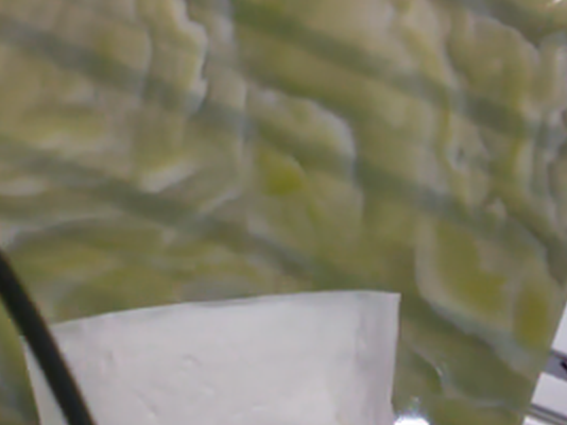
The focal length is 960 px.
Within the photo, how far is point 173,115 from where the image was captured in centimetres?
34.4

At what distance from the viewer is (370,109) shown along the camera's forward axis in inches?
14.10

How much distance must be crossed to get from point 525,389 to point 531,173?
0.266 feet

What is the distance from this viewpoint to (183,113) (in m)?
0.345

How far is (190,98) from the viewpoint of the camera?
0.346 meters

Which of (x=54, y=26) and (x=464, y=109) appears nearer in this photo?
(x=54, y=26)

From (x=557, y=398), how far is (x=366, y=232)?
9.5 cm

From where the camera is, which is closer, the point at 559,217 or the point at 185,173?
the point at 185,173

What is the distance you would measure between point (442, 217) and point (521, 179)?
1.35 inches

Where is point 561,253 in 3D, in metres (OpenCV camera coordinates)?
(0.104, 0.016, 0.367)

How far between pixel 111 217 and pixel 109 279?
0.86 inches

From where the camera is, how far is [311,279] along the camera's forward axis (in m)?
0.348

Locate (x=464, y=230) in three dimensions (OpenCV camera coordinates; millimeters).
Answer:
(67, 7, 360)

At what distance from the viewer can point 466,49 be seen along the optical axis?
0.367 meters

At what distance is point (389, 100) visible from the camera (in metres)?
0.360

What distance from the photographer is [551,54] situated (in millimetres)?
373

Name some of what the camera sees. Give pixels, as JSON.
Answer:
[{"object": "white roll", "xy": [221, 400]}]
